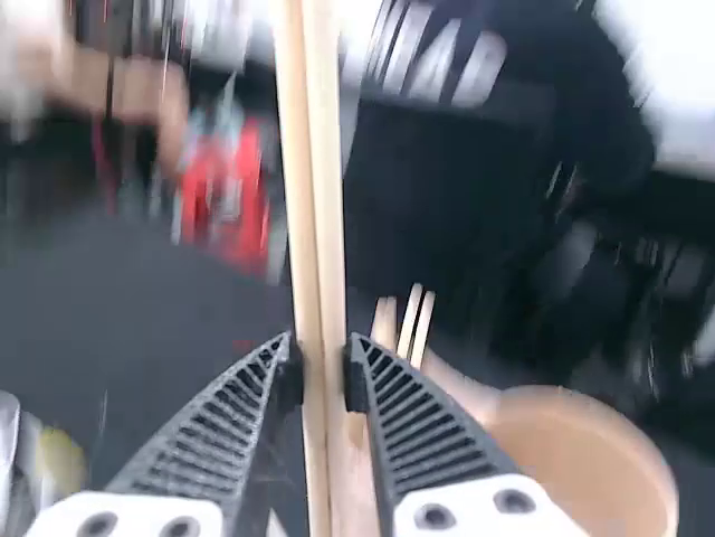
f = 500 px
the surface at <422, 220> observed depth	77.9 cm.
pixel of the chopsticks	<311, 223>
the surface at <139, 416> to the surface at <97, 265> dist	23.9 cm.
